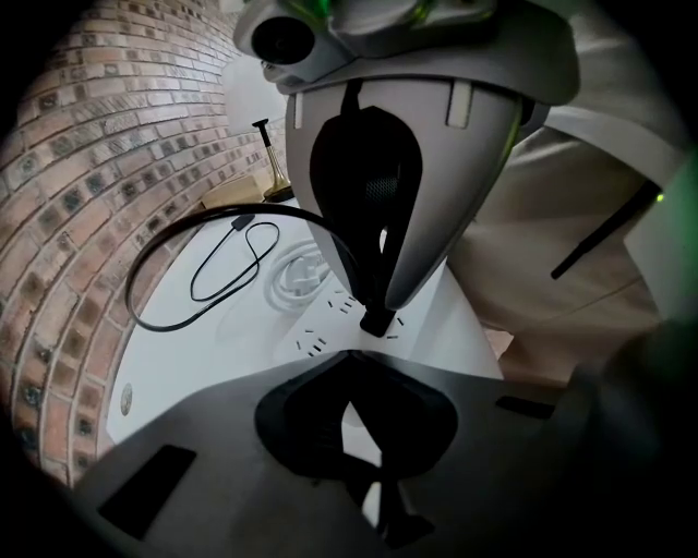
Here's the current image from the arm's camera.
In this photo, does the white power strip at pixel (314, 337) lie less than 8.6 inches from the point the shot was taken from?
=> Yes
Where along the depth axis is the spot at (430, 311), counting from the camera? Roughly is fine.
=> Approximately 6 inches
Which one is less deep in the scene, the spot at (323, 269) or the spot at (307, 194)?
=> The spot at (307, 194)
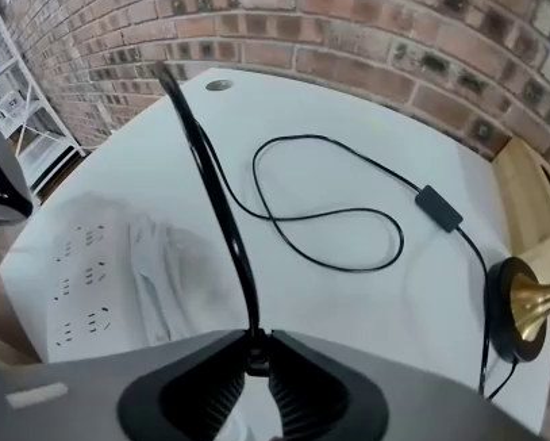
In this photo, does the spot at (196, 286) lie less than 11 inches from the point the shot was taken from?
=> Yes
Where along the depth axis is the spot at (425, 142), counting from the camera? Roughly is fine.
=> Approximately 12 inches
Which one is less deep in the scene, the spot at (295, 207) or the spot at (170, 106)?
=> The spot at (295, 207)
